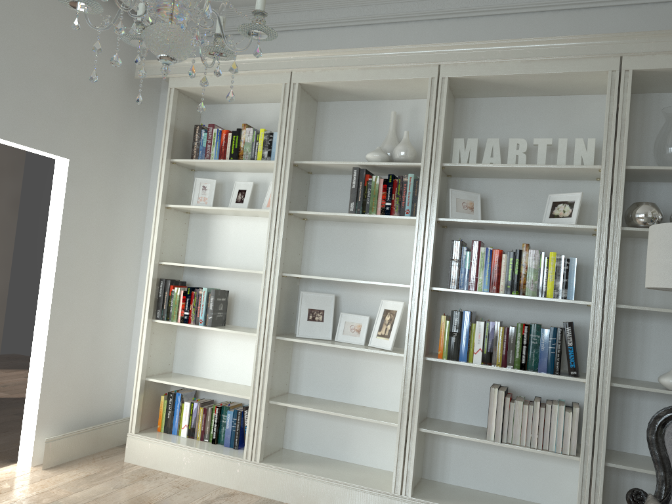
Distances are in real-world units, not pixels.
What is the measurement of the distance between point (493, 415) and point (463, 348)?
0.40 m

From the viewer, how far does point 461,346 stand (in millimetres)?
3340

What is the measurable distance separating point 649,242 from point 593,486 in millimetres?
1312

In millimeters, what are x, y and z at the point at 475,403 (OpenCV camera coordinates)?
(855, 932, 3570)

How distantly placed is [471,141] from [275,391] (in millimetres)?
2022

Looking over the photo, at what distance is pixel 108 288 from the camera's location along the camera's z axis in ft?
14.0

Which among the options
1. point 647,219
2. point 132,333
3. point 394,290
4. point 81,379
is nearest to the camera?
point 647,219

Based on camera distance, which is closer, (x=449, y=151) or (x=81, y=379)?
(x=449, y=151)

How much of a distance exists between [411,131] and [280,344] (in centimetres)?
166

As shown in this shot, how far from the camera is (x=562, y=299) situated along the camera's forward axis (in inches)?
123

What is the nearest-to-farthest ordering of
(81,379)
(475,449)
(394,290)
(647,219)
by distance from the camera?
1. (647,219)
2. (475,449)
3. (394,290)
4. (81,379)

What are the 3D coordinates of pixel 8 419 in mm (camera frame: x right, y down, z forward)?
(-2667, 1364, 4734)

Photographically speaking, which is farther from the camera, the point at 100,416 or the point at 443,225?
the point at 100,416

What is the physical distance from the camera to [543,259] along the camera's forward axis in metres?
3.23

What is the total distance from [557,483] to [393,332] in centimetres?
128

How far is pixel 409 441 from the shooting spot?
3320 mm

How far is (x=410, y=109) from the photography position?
12.7 ft

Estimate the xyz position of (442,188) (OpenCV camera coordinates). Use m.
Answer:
(0.66, -0.39, 3.61)

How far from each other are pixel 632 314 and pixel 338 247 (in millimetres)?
1842

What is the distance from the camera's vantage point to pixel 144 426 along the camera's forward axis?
4.12 metres

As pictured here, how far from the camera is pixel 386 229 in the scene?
387cm

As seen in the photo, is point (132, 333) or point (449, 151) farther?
point (132, 333)

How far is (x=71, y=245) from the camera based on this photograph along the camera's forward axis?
390cm
